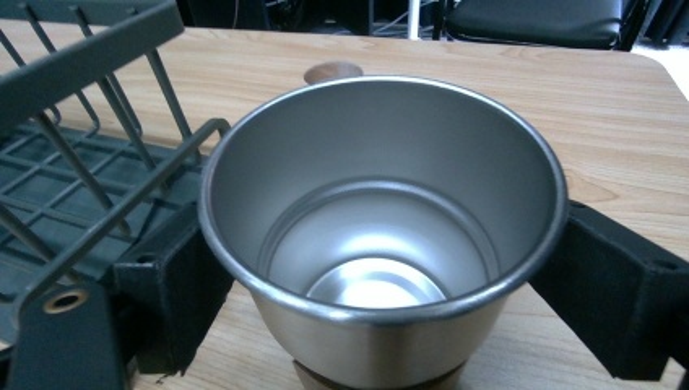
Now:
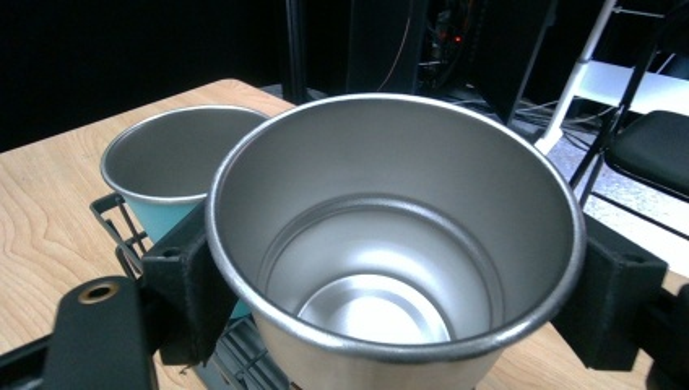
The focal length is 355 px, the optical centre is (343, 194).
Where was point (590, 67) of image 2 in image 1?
out of view
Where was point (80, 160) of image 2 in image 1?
out of view
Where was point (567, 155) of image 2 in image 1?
hidden
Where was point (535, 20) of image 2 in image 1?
out of view
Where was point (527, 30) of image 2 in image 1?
out of view
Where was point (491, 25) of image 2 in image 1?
out of view
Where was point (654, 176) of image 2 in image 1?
[489, 32]
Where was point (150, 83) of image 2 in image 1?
out of view
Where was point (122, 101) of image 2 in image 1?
out of view
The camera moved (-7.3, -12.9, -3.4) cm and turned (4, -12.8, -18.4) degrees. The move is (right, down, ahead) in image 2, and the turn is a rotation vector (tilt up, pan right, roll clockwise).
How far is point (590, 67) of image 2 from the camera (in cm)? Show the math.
Same point in image 1: out of view, so can't triangulate
Depth ≈ 140.8 cm
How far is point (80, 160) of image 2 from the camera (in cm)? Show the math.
Same point in image 1: out of view, so can't triangulate
Depth ≈ 43.2 cm
